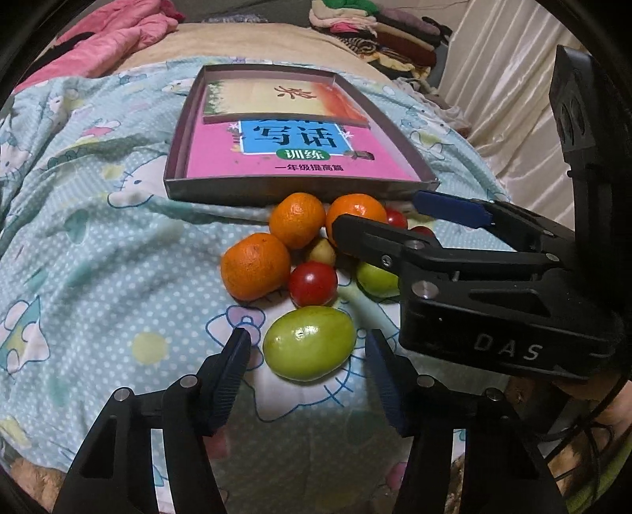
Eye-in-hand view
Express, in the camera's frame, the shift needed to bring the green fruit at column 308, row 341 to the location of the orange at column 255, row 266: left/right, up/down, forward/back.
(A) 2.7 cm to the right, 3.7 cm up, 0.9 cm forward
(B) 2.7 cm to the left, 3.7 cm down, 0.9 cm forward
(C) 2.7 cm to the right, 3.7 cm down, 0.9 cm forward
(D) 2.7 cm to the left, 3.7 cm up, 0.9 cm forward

D

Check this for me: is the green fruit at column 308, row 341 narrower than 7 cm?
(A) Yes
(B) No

A

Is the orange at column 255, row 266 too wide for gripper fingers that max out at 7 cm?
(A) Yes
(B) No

B

